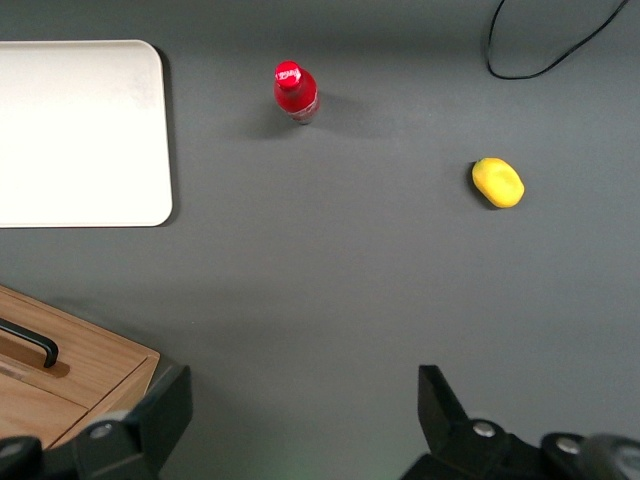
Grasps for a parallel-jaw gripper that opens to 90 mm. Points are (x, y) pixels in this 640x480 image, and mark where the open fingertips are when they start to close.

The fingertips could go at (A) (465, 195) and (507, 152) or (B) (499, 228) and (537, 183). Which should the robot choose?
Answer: A

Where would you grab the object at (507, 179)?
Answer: [[476, 199], [512, 164]]

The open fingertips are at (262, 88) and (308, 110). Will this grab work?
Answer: No

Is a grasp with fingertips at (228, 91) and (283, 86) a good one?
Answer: No

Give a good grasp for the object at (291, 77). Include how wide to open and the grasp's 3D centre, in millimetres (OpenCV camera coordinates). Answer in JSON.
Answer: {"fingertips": [[263, 73], [318, 96]], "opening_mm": 67, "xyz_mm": [-38, -175, 433]}

